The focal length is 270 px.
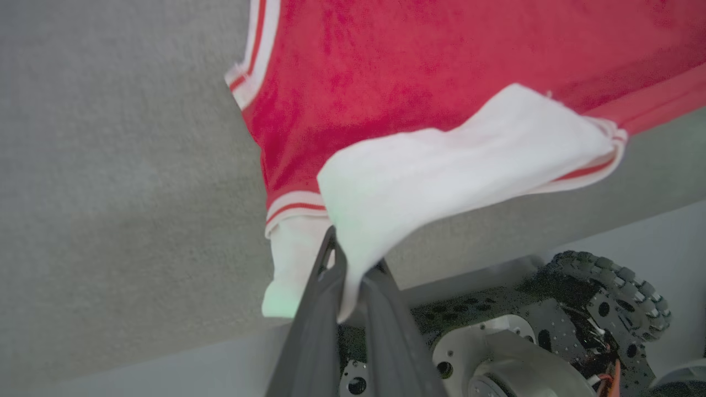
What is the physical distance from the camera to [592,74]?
0.177 metres

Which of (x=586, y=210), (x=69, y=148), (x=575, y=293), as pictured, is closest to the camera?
(x=69, y=148)

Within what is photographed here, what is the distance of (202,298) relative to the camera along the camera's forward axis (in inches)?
6.40

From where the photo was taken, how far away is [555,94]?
176mm

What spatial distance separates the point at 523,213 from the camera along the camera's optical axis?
186 millimetres

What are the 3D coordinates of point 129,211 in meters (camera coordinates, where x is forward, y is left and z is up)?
(0.153, 0.128, -0.013)

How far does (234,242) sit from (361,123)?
0.339 ft

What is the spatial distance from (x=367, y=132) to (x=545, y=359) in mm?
342

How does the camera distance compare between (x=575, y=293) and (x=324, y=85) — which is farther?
(x=575, y=293)

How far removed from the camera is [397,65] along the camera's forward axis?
15.9 centimetres

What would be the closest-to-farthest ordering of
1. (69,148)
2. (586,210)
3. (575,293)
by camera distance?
(69,148) → (586,210) → (575,293)

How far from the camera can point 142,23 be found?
152 mm

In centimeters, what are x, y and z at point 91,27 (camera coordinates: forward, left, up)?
(15.1, 15.2, 9.4)

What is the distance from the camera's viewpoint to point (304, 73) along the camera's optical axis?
151 mm

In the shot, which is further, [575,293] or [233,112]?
[575,293]

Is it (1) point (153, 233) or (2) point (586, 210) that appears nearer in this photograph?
(1) point (153, 233)

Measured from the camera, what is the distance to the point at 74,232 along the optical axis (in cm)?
15.1

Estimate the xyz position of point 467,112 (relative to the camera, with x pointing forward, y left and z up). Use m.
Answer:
(0.169, -0.073, 0.048)

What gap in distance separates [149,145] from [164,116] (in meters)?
0.019

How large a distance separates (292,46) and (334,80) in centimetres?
2.8

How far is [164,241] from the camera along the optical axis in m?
0.157

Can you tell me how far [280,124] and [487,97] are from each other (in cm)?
13.0

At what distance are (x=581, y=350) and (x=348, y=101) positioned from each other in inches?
20.51
